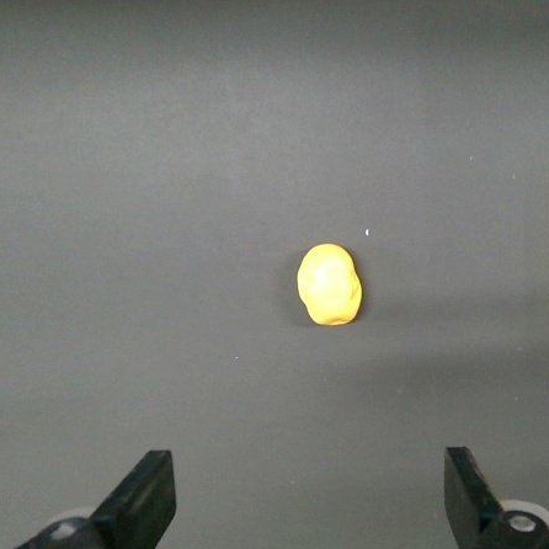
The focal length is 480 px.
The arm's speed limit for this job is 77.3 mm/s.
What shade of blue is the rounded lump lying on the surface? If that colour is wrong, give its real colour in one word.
Yellow

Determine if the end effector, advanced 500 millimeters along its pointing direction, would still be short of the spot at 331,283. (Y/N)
N.

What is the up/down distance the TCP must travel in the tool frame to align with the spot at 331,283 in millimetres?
49 millimeters up.

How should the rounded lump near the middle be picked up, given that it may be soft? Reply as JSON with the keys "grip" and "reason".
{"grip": "close gently on opposite sides", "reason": "it may be soft and could be squashed"}

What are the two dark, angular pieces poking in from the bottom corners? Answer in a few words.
The gripper's fingers

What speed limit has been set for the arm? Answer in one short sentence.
The arm's speed limit is 77.3 mm/s.

